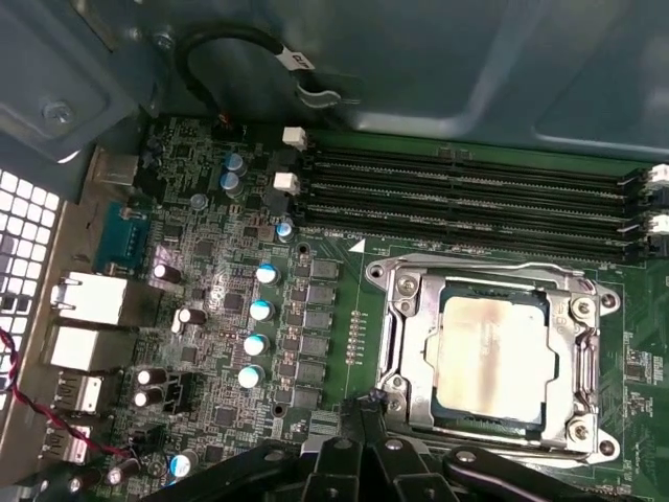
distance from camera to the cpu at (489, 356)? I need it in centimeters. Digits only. 15.9
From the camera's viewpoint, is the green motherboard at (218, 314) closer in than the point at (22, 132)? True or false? False.
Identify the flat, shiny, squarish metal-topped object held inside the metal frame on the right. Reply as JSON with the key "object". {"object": "cpu"}
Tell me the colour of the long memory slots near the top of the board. The long memory slots are black.
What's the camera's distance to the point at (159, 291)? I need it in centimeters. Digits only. 17.7
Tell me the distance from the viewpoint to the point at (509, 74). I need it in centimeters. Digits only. 14.2
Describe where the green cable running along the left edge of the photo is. That cable is red, not green; it's at the lower left.
